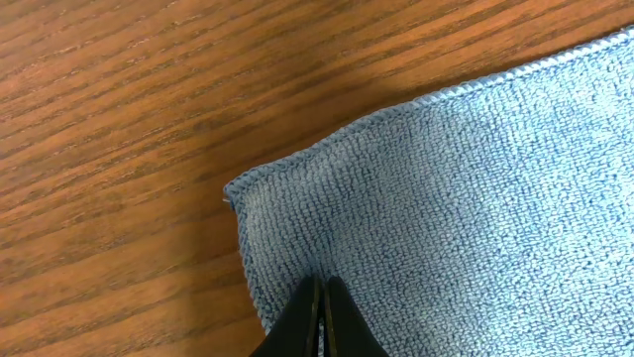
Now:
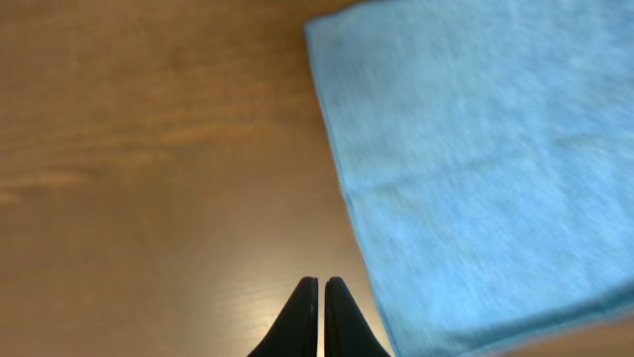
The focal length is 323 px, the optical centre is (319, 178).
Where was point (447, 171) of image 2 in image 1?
out of view
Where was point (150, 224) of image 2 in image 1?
out of view
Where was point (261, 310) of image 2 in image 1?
out of view
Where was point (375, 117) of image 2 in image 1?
out of view
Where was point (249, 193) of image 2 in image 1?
out of view
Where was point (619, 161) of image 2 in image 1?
out of view
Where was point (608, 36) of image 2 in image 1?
out of view
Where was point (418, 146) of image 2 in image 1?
out of view
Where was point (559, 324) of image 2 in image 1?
out of view
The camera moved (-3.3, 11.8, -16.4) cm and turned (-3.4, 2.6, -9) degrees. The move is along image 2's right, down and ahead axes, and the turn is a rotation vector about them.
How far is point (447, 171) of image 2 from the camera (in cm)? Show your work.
Same point in image 1: out of view, so can't triangulate
Estimated depth ≈ 26.4 cm
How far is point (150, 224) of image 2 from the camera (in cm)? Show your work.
Same point in image 1: out of view, so can't triangulate
Estimated depth ≈ 26.5 cm
